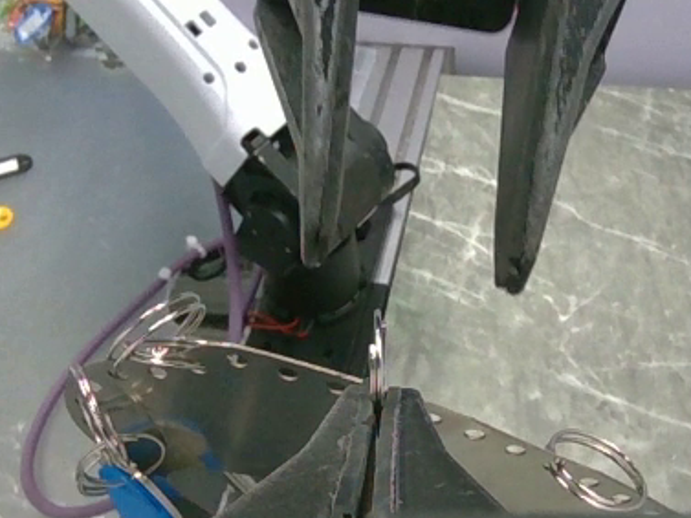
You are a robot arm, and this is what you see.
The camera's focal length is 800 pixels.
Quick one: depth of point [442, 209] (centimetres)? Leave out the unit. 59.7
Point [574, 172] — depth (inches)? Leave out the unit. 23.9
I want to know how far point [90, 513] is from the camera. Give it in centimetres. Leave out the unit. 45.5
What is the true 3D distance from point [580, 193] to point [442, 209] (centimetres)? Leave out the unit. 10.5
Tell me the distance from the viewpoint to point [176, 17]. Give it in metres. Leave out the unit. 0.425
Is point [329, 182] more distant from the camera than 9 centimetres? Yes.
